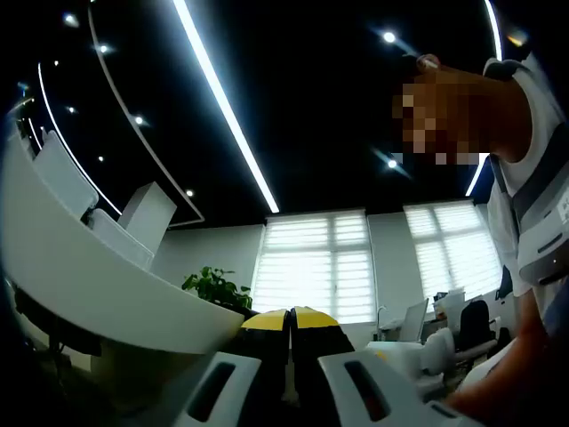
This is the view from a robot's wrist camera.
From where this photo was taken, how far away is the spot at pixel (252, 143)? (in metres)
2.39
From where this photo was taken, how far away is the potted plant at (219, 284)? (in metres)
0.92
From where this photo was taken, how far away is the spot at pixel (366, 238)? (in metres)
2.62
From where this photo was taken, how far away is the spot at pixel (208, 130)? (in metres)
2.22
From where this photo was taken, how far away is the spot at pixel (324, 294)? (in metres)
2.29
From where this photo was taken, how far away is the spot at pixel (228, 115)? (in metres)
1.69
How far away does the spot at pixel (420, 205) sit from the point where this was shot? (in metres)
2.61
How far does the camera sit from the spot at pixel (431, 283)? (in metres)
1.85
